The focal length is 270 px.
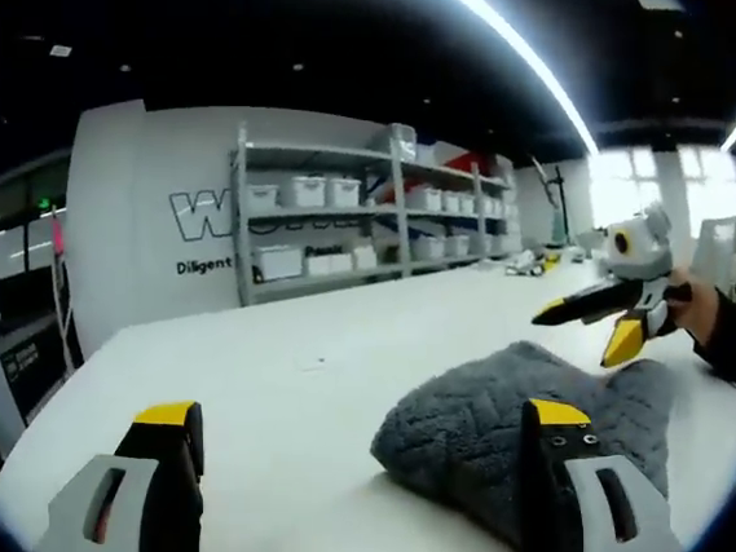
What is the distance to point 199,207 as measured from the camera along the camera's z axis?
215.2 centimetres

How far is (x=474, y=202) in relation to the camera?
354.9 centimetres

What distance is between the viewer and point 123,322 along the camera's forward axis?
1.66 m

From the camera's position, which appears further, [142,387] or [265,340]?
[265,340]

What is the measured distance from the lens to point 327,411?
0.834 ft

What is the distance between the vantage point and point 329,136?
9.663 ft

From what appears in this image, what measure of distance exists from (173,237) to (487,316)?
2.52m

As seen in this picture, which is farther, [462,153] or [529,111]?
[462,153]

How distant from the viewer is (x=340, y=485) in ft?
0.50

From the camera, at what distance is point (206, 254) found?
7.266 ft

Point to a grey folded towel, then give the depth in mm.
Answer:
[507,407], 127 mm

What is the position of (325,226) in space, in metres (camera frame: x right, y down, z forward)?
(-0.460, -0.535, 2.927)

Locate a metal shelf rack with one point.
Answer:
(368, 215)

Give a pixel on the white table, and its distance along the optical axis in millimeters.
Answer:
[290, 363], 383 millimeters

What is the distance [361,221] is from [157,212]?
7.316 ft

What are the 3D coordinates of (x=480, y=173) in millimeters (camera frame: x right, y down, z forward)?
(2096, -1903, 4559)

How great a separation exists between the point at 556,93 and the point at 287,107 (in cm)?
314.8

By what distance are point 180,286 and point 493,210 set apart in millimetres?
4159

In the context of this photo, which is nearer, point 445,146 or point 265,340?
point 265,340

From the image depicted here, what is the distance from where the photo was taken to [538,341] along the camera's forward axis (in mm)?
362
